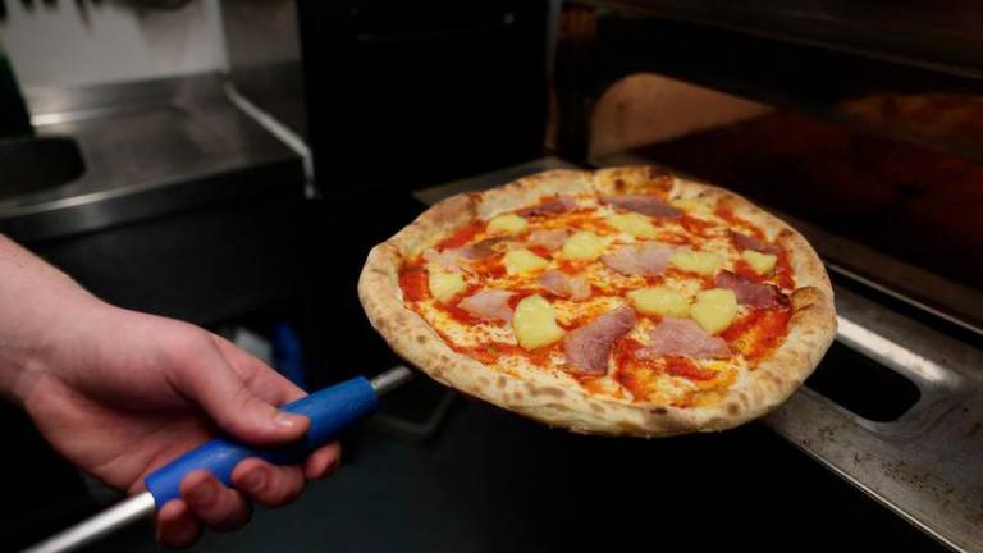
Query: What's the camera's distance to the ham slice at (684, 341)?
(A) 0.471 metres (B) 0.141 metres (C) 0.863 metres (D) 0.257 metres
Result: A
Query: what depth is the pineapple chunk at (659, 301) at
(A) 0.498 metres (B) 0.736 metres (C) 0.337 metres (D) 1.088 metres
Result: A
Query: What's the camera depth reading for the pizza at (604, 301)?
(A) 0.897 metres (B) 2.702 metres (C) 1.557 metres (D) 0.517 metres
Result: D
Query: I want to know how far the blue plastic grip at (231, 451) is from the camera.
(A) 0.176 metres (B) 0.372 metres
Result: B
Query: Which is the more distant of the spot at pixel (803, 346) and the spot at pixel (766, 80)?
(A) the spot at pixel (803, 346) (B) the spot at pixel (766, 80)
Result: B
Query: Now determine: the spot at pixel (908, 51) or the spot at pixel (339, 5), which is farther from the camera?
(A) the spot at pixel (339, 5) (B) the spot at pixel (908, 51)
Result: A
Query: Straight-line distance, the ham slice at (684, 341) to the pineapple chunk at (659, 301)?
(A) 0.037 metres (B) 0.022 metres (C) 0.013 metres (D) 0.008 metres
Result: A
